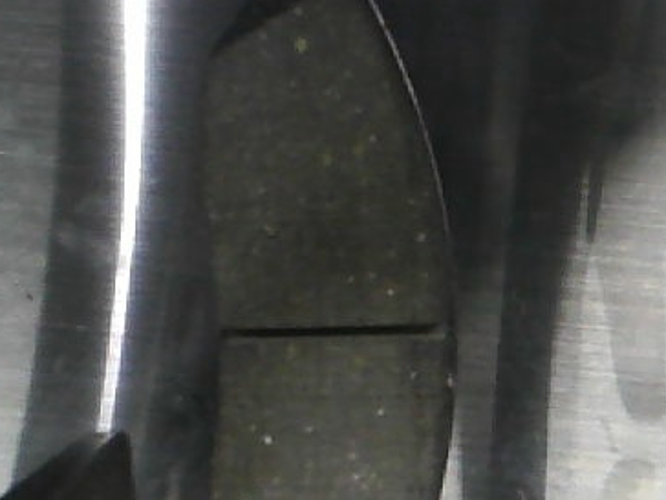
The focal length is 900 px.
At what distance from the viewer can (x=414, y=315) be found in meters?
0.131

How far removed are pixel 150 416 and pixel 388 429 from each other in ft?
0.132

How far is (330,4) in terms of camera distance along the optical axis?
128 millimetres

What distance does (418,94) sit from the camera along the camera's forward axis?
13.9cm

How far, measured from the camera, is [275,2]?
133 millimetres

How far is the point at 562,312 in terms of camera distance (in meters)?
0.140

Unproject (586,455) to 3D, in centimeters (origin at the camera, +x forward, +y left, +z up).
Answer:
(14.2, -4.1, -3.3)

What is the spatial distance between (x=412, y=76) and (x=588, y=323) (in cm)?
4.8

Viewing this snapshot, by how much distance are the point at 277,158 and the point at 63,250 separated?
40 mm

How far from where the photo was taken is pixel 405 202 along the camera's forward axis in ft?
0.423

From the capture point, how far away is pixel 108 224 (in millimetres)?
146

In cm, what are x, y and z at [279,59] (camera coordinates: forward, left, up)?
(12.9, 0.7, 2.7)

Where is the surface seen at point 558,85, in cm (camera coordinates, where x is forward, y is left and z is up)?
(13.7, -3.5, 2.5)

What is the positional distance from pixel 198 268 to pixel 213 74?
31 mm

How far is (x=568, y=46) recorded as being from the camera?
13.7 centimetres

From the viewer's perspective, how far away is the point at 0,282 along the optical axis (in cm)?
14.8

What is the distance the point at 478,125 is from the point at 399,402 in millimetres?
44

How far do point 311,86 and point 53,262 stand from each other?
0.051m
